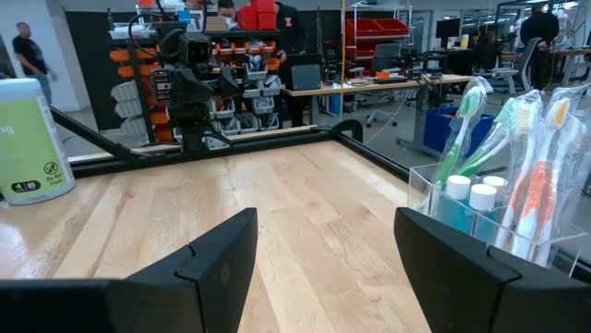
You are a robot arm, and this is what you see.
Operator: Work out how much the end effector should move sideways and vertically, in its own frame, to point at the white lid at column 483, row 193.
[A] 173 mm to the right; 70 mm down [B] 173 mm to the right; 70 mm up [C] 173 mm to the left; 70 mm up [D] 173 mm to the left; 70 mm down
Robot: [A]
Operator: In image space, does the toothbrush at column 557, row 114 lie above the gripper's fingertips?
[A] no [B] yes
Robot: [B]
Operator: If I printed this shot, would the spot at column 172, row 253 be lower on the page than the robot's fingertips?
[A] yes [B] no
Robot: [A]
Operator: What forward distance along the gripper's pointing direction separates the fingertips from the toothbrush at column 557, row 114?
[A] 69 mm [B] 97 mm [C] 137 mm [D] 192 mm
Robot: [D]
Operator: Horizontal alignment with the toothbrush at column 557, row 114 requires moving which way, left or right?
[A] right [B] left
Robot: [A]
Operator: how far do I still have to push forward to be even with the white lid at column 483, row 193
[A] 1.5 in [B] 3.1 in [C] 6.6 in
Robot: [C]
